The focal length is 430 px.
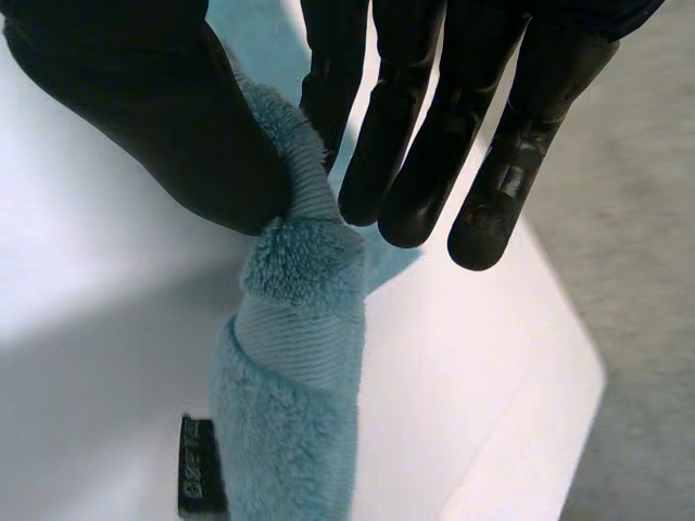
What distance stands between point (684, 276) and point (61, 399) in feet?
2.391

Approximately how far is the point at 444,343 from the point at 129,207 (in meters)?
0.312

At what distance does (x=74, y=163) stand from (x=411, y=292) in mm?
303

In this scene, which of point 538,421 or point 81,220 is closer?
point 81,220

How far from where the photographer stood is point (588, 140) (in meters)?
0.619

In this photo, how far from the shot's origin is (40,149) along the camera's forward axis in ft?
0.791

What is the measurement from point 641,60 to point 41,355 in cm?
71.0

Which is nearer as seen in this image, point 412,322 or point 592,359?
point 412,322

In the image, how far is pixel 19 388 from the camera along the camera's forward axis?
20.5cm

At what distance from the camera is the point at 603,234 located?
2.109ft

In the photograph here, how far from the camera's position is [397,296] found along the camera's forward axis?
0.414 meters

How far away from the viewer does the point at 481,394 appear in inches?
17.37

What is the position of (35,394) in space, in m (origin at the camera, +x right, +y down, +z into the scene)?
(-0.151, 0.068, 0.208)

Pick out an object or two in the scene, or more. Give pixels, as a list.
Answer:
- flat woven hem band (299, 327)
- small black label (201, 478)

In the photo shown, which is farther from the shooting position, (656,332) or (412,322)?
(656,332)

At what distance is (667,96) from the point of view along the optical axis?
0.549m

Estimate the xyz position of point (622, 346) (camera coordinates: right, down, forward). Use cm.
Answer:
(44.2, 14.2, 67.2)

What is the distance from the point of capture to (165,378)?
24.7 centimetres
